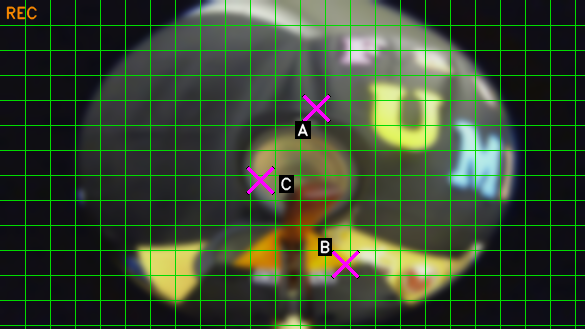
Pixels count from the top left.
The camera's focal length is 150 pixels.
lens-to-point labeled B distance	0.075 metres.
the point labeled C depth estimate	0.245 metres.
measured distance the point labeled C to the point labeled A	0.582 metres.
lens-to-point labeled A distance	0.677 metres.
